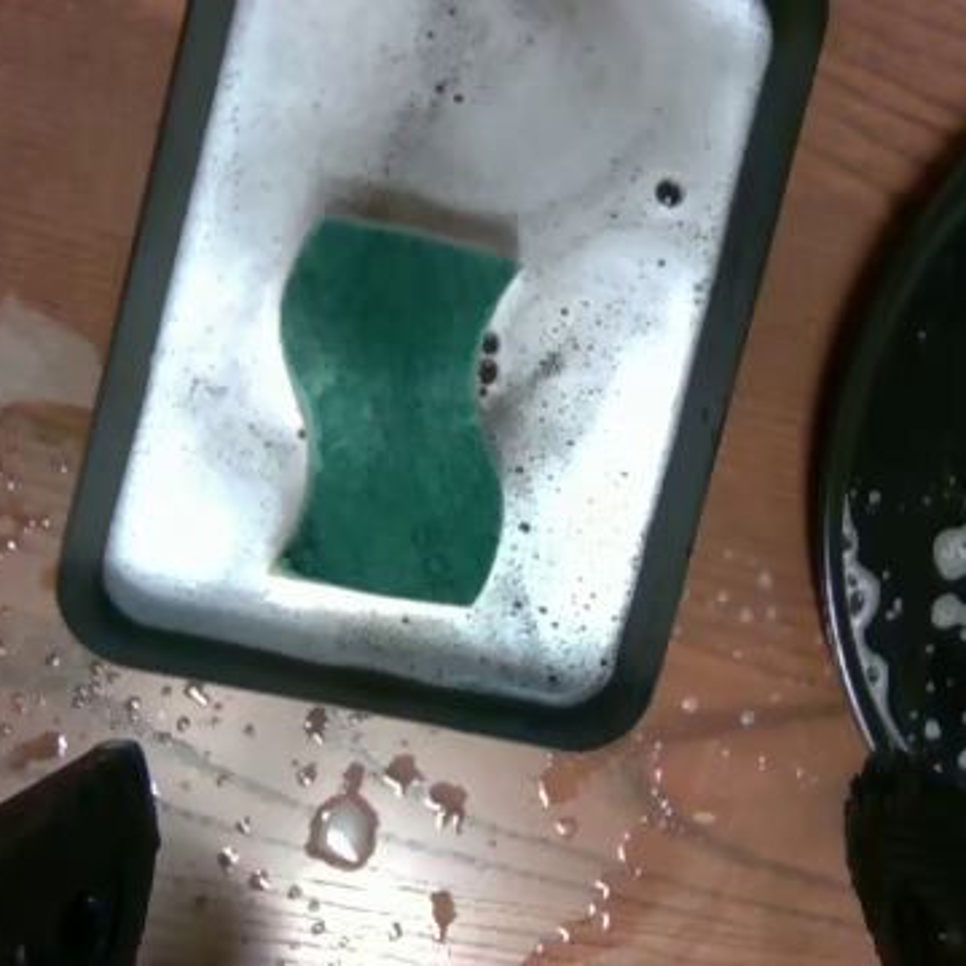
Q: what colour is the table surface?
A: reddish brown
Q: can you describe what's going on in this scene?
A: a dark rectangular container full of white soapy suds sits on a wet wooden surface, with a green sponge resting in the foam. part of a round, dark, shiny dish with suds on it is visible at the right edge. water drops are scattered over the wood, and dark gripper fingers poke in at the bottom corners.
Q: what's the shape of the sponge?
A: wavy, with curved s-shaped sides
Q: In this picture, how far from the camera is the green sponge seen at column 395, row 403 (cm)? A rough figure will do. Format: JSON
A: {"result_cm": 27}
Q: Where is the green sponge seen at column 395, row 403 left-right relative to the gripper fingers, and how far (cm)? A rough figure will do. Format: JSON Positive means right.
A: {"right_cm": -3}
